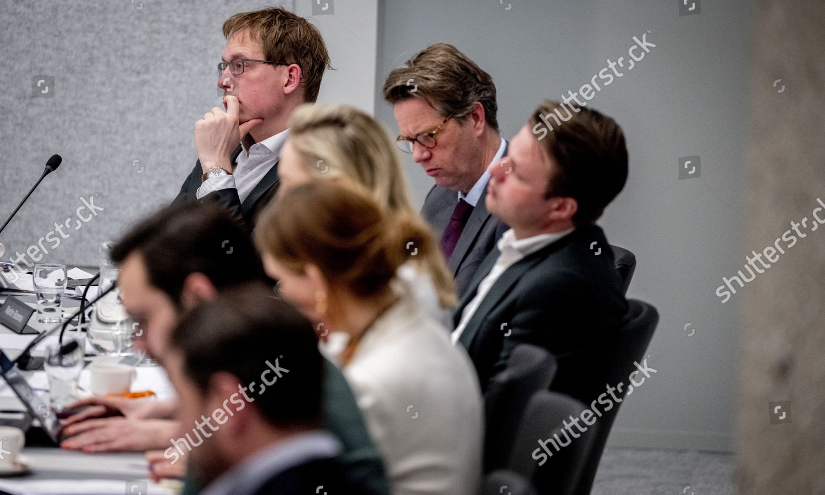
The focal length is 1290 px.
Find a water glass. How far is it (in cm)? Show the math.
Position in the image: (49, 291)
Endpoints: (49, 264), (49, 322)
Apparent span = 322 - 264 = 58 px
Actual span ≈ 12.1 cm
Depth = focal length · actual span / apparent span = 1290 · 12.1 / 58 = 269.1 cm
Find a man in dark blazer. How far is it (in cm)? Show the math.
Position in the image: (551, 250)
Endpoints: (551, 389), (573, 108)
Apparent span = √((573 - 551)² + (389 - 108)²) = 282 px
Actual span ≈ 48.9 cm
Depth = focal length · actual span / apparent span = 1290 · 48.9 / 282 = 223.7 cm
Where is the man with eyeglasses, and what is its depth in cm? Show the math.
Position in the image: (450, 150)
Endpoints: (433, 45), (465, 291)
Apparent span = √((465 - 433)² + (291 - 45)²) = 248 px
Actual span ≈ 52.8 cm
Depth = focal length · actual span / apparent span = 1290 · 52.8 / 248 = 274.6 cm
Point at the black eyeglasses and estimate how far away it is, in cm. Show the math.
Position in the image: (239, 65)
Endpoints: (218, 68), (289, 64)
Apparent span = √((289 - 218)² + (68 - 64)²) = 71 px
Actual span ≈ 15.8 cm
Depth = focal length · actual span / apparent span = 1290 · 15.8 / 71 = 287.1 cm
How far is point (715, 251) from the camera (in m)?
3.54
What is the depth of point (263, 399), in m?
1.54
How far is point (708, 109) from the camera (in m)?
3.50
